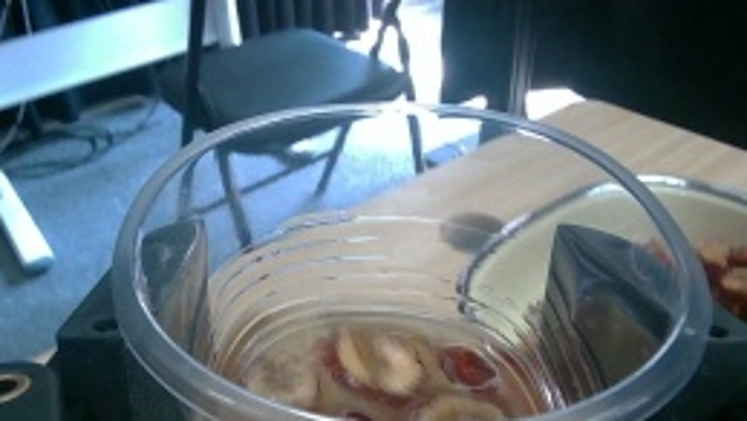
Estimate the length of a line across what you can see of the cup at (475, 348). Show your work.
Actual size ~ 6.5 cm
Edges: (127, 344), (698, 351)
Size in pixels = sqrt((698 - 127)**2 + (351 - 344)**2) = 571 px
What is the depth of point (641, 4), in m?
1.332
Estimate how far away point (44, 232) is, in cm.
155.8
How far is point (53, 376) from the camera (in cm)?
7.1
